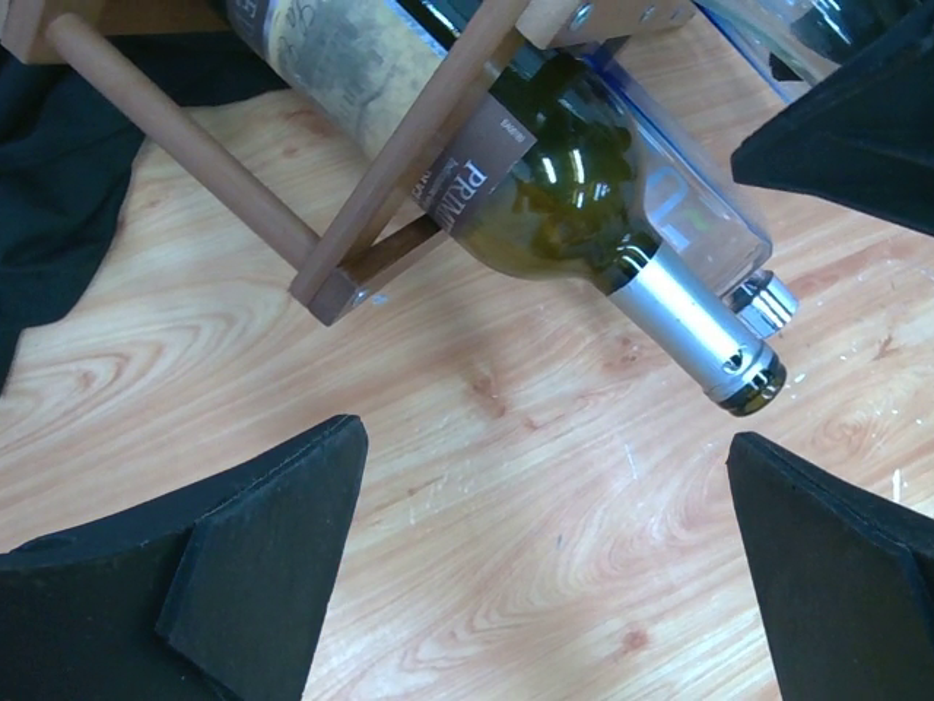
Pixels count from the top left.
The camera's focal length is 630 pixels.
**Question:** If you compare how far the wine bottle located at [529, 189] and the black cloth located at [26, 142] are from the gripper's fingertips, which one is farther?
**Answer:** The black cloth

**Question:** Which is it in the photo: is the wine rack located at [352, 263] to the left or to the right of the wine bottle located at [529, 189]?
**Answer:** Left

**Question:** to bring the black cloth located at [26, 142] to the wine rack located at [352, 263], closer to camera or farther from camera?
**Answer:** Closer

